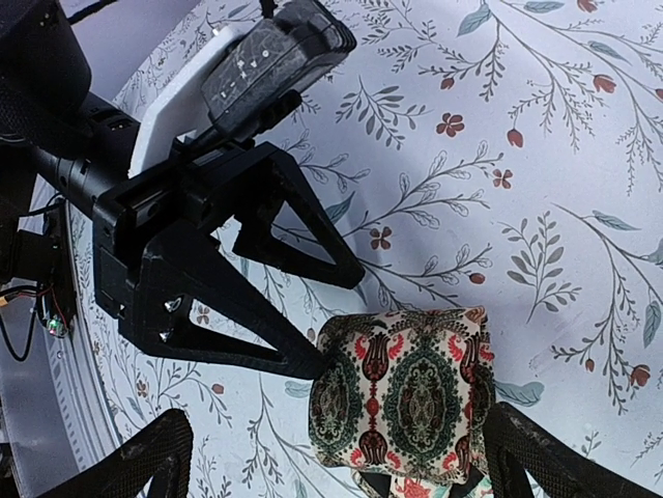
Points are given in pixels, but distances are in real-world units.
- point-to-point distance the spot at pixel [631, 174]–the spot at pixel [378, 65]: 0.177 metres
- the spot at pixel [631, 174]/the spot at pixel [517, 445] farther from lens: the spot at pixel [631, 174]
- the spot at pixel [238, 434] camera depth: 0.209 metres
